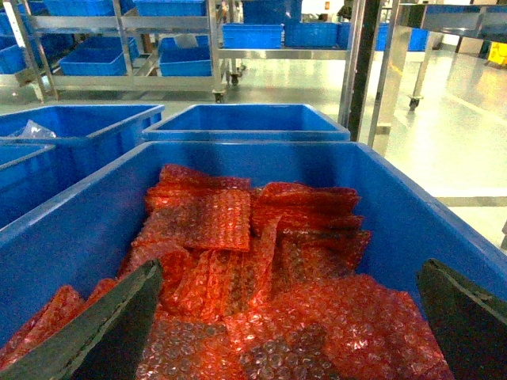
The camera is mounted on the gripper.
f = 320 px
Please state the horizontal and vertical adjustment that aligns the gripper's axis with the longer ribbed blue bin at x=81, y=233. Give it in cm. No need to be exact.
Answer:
Left: 18 centimeters, down: 11 centimeters
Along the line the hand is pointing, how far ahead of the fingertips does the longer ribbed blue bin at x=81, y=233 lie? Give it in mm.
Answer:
166 millimeters
